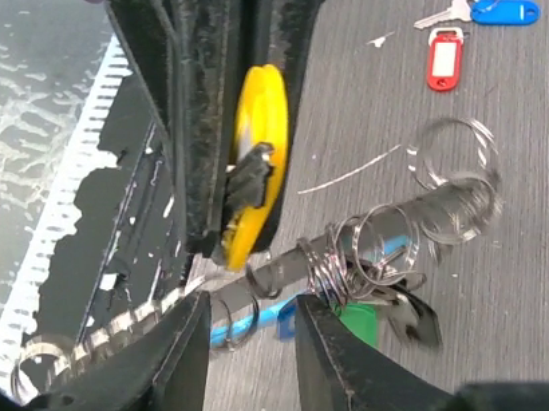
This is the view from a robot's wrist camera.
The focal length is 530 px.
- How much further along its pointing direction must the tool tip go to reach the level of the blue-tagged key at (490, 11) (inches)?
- In the pointing direction, the distance still to close between the jaws and the blue-tagged key at (490, 11) is 12.1 in.
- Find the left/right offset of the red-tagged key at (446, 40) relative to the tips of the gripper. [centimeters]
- The side-to-side move that centers the gripper on the red-tagged key at (446, 40) is 14.2 cm to the right.
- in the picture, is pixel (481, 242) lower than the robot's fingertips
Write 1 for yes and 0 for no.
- 0.
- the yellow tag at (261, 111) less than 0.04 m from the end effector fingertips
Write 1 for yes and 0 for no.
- 0
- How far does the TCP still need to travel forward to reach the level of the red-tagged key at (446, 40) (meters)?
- Along the gripper's pointing direction, the red-tagged key at (446, 40) lies ahead of the fingertips by 0.285 m.
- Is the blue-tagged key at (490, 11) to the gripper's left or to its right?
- With respect to the fingers, the blue-tagged key at (490, 11) is located on the right.
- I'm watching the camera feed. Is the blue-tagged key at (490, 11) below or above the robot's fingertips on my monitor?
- In the photo, the blue-tagged key at (490, 11) is above the robot's fingertips.
